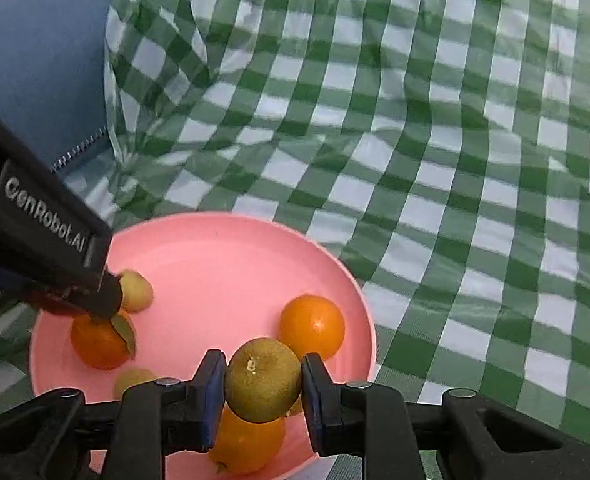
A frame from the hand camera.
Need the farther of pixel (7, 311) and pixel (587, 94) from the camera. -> Pixel (587, 94)
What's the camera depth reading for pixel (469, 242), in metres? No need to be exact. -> 0.35 m
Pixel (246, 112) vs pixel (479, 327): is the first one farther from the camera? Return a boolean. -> True
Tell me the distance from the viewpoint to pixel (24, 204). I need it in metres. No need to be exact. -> 0.09 m
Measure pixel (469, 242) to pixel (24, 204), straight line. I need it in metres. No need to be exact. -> 0.33 m
